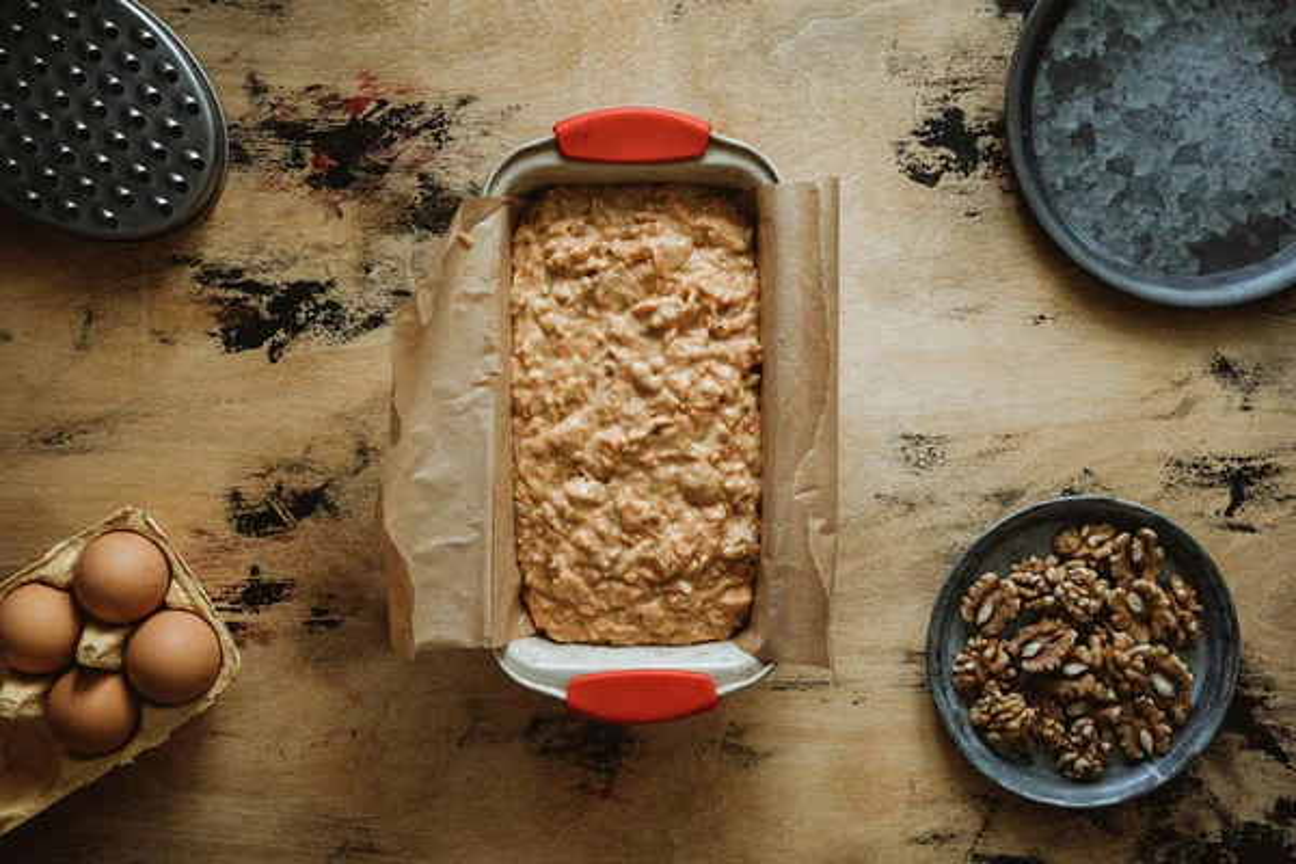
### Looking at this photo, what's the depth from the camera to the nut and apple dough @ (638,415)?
76.5 cm

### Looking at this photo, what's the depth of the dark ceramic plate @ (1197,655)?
85.2 cm

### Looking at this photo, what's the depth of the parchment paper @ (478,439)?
75.6 cm

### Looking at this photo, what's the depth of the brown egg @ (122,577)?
76.9 cm

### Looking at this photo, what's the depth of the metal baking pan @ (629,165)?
76.2 cm

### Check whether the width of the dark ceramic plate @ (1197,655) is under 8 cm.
no

